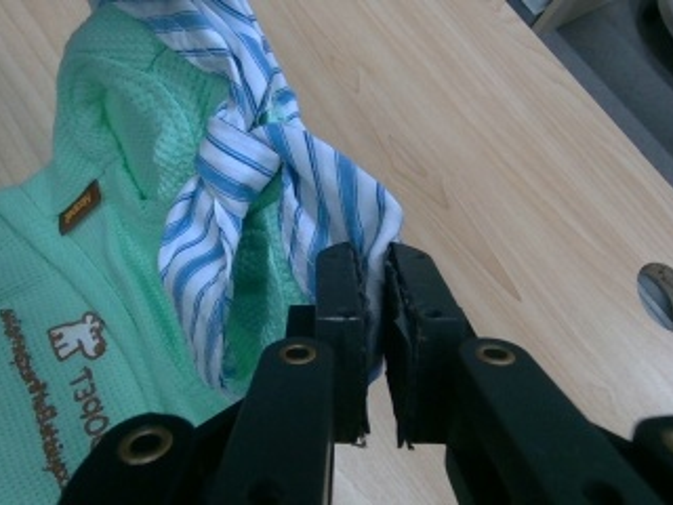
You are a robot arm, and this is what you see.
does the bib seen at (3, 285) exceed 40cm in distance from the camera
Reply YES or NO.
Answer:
NO
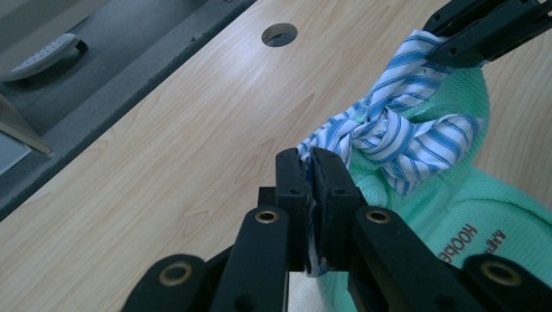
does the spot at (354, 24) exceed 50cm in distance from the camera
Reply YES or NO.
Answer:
NO
